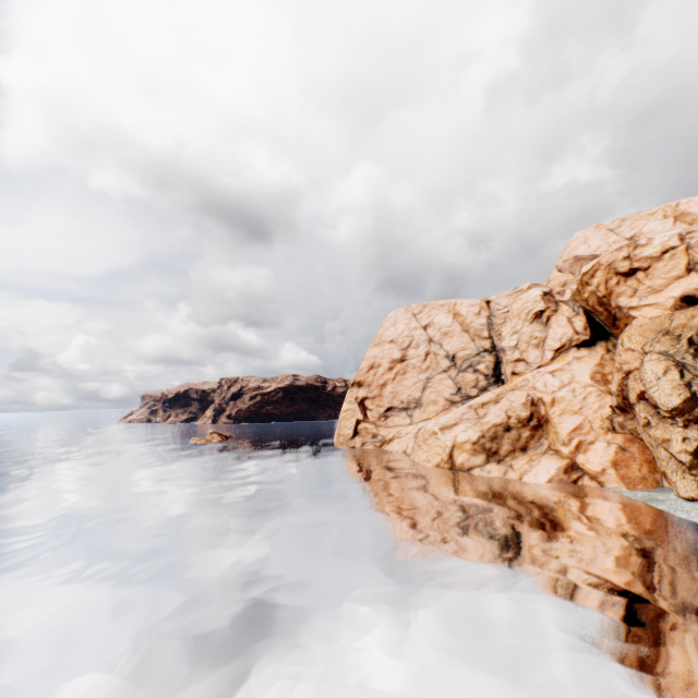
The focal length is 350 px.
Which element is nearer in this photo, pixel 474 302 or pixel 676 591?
pixel 676 591

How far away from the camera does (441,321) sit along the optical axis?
7031 centimetres

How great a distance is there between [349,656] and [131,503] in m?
25.8

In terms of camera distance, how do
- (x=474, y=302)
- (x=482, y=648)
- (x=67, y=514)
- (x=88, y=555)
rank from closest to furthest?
(x=482, y=648)
(x=88, y=555)
(x=67, y=514)
(x=474, y=302)

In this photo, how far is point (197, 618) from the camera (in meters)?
13.8

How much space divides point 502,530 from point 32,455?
7295 centimetres

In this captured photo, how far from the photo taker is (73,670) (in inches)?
447

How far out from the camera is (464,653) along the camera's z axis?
11.5 m

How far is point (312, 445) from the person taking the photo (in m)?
59.5

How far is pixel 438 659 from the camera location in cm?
1129

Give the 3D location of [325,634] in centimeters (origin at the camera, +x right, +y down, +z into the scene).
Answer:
(-85, 1032, 1263)

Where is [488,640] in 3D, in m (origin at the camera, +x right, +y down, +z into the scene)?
(4.81, 10.10, 12.08)

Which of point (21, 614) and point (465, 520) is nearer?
point (21, 614)

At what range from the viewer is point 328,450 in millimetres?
53156

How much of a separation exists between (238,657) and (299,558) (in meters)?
6.98

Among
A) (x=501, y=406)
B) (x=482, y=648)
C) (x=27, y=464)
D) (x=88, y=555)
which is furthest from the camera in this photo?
(x=27, y=464)

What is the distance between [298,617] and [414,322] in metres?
63.6

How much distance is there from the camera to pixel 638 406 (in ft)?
96.7

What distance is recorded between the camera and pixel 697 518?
22047mm

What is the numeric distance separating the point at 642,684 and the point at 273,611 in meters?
12.3

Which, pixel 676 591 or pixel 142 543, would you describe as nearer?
pixel 676 591

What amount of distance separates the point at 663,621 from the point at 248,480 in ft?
106

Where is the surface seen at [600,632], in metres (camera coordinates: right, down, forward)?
(8.89, 10.00, 12.34)
